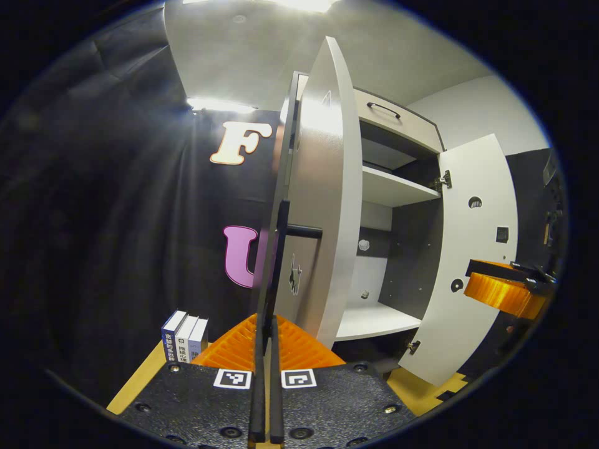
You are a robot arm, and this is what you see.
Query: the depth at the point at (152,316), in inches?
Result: Looks like 23.3 in.
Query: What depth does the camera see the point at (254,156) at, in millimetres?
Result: The depth is 932 mm.
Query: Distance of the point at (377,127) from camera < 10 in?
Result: no
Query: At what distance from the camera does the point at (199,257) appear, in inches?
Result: Maybe 31.3 in.
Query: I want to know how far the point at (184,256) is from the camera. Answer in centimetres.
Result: Roughly 77.4 cm.
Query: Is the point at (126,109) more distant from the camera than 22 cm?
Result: yes
